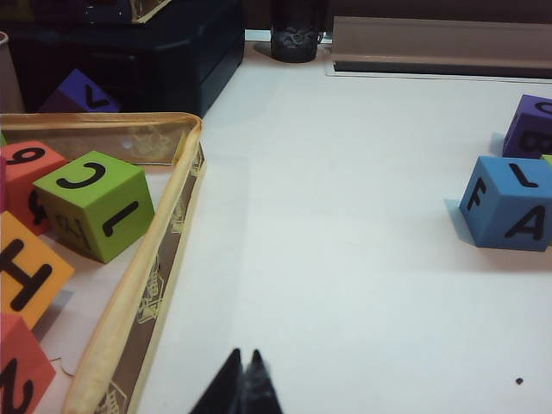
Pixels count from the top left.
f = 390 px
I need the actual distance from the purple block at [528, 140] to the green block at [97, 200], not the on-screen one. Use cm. They're about 38.0 cm apart.
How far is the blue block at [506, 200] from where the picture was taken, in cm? Around 26.8 cm.
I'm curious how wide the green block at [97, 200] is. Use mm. 72 mm
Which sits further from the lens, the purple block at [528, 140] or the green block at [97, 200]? The purple block, I'd say.
